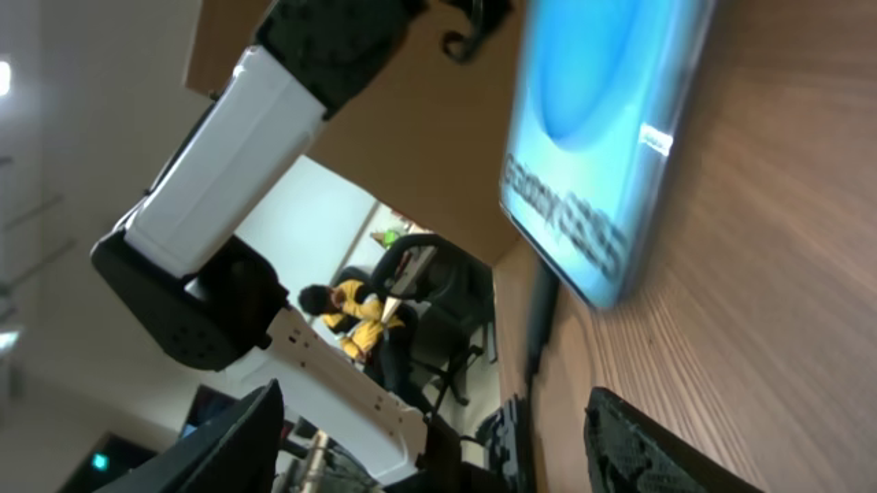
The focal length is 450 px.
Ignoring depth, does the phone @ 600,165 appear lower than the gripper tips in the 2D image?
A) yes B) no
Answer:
B
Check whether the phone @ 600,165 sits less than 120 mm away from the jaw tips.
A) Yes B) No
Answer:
A
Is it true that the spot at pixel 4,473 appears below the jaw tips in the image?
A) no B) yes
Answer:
B
